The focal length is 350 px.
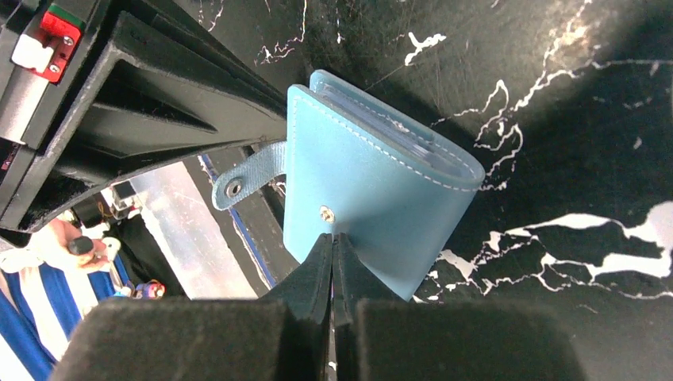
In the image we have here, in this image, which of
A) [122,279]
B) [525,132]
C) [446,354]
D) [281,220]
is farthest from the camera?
[122,279]

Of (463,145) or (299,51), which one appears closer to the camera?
(463,145)

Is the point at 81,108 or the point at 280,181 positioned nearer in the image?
the point at 81,108

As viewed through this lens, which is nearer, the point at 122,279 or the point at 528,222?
the point at 528,222

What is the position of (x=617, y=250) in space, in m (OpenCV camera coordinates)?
(0.076, 0.015, 0.092)

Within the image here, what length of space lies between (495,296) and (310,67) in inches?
4.65

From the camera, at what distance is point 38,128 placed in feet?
0.349

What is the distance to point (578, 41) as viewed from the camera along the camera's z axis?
0.258 ft

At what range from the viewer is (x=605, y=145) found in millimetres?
83

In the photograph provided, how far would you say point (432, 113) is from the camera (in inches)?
4.51

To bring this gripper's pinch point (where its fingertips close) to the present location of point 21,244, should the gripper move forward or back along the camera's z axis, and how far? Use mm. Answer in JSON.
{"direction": "forward", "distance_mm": 22}

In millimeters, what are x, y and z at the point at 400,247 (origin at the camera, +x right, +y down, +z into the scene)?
(23, 20, 127)

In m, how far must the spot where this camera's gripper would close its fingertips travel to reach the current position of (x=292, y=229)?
0.033

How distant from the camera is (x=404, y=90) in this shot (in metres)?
0.118

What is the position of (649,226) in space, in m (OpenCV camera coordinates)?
(0.077, 0.008, 0.084)

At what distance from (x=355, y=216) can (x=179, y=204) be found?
34.9 centimetres

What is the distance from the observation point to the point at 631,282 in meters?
0.093

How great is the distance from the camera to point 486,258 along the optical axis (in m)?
0.124

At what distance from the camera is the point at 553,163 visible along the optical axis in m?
0.094

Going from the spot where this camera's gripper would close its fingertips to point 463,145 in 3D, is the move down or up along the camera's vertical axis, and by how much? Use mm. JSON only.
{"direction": "up", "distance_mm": 35}

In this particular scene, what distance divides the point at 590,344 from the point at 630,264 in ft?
0.113

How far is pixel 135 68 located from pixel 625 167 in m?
0.145

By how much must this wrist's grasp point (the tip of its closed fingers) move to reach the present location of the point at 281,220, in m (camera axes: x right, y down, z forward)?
(-0.038, 0.000, 0.096)

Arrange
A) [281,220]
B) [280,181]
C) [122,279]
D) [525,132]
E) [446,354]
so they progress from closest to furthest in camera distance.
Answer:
1. [446,354]
2. [525,132]
3. [280,181]
4. [281,220]
5. [122,279]

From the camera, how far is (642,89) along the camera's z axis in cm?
7.4

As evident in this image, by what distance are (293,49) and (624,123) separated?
4.77 inches
